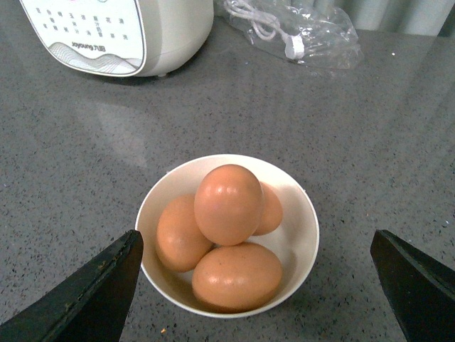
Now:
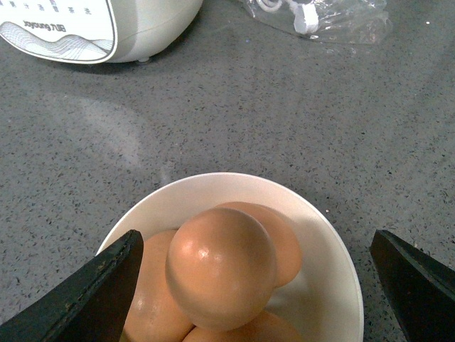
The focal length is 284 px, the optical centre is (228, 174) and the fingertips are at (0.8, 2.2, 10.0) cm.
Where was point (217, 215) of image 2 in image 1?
[228, 168]
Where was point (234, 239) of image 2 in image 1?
[238, 181]
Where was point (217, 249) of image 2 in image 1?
[227, 187]
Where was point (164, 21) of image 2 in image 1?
[182, 45]
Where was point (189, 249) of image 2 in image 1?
[210, 188]
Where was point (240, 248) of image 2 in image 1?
[242, 187]
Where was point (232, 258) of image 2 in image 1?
[237, 193]
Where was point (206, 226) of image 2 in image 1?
[220, 174]
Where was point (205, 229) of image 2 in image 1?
[219, 176]
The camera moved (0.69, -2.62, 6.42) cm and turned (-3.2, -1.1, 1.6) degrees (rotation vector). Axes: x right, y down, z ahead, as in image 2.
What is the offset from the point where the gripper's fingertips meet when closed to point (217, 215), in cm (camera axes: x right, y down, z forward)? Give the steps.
In image 1: (228, 168)
Lens distortion: small
Without the rotation = (228, 168) rotated by (3.2, 1.1, -1.6) degrees = (233, 152)
Shift in y = 152 - 215 = -63 px
Pixels from centre = 152 - 174 = -22 px
Depth = (focal length · move down - pixels from centre · move ahead) / shift = (284 · (-2.62) - (-22) · 6.42) / (-63) = (-744.08 - (-141.24)) / (-63) = -602.84 / (-63) = 9.6 cm
Right of the camera = (x - centre x) · depth / focal length = (217 - 228) · 9.6 / 284 = -0.4 cm
Down from the camera = (y - centre y) · depth / focal length = (215 - 174) · 9.6 / 284 = 1.4 cm
Offset = (right, down, depth) - fingertips = (-0.4, 1.4, 9.6) - (0.8, 2.2, 10.0) = (-1.2, -0.8, -0.4) cm
If I closed now, would that point be between the fingertips? yes
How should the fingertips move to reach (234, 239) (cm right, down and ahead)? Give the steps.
In image 1: (238, 181)
Lens distortion: small
Without the rotation = (238, 181) rotated by (3.2, 1.1, -1.6) degrees = (243, 165)
Shift in y = 165 - 239 = -74 px
Pixels from centre = 165 - 174 = -9 px
Depth = (focal length · move down - pixels from centre · move ahead) / shift = (284 · (-2.62) - (-9) · 6.42) / (-74) = (-744.08 - (-57.78)) / (-74) = -686.3 / (-74) = 9.3 cm
Right of the camera = (x - centre x) · depth / focal length = (234 - 228) · 9.3 / 284 = 0.2 cm
Down from the camera = (y - centre y) · depth / focal length = (239 - 174) · 9.3 / 284 = 2.1 cm
Offset = (right, down, depth) - fingertips = (0.2, 2.1, 9.3) - (0.8, 2.2, 10.0) = (-0.6, -0.1, -0.7) cm
If I closed now, would that point be between the fingertips? yes
